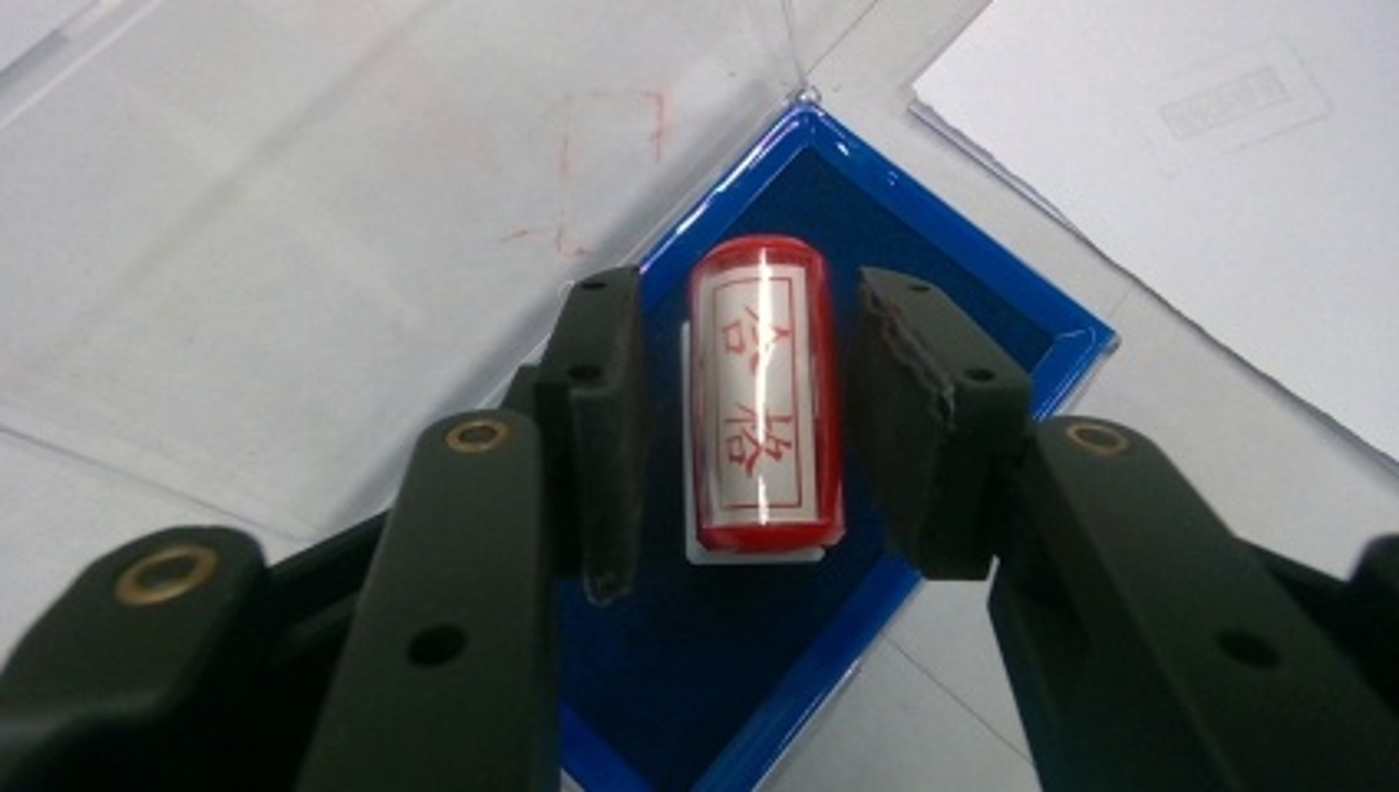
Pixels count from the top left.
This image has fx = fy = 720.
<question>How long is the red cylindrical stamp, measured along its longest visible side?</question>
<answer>4.6 cm</answer>
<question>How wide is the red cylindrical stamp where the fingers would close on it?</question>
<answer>2.2 cm</answer>
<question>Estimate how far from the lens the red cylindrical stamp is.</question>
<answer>10.3 cm</answer>
